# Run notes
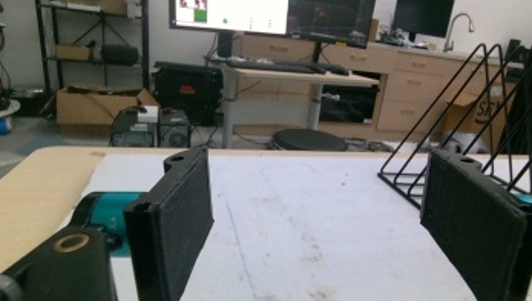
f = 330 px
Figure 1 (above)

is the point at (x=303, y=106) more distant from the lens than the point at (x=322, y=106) No.
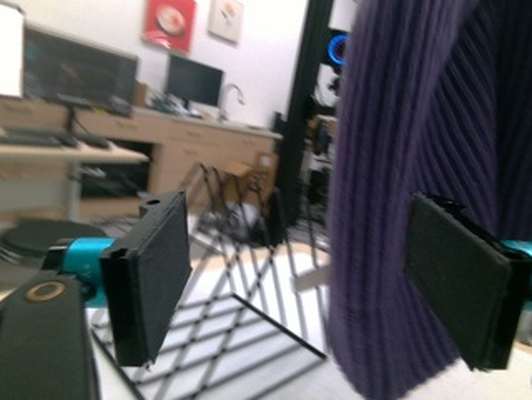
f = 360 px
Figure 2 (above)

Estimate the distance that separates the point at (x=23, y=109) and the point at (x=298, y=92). 5.9 ft.
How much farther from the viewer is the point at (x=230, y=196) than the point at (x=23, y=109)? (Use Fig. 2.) 3.9 ft.
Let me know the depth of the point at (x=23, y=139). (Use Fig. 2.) 4.8 ft.
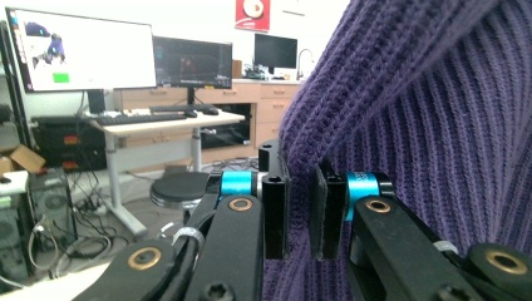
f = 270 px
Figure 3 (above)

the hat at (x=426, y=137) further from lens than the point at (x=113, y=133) No.
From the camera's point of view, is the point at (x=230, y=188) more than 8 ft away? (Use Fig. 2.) Yes.
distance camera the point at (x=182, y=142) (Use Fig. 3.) 6.6 ft.
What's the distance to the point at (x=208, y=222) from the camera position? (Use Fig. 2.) 8.9 ft.
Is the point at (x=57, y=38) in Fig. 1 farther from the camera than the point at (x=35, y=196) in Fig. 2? Yes.
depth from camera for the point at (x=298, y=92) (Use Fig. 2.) 5.0 ft.
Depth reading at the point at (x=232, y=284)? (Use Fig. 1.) 0.7 ft.
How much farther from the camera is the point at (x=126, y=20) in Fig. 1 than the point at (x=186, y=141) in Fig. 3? 3.0 ft.
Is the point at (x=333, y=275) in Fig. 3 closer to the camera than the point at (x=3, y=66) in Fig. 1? Yes.
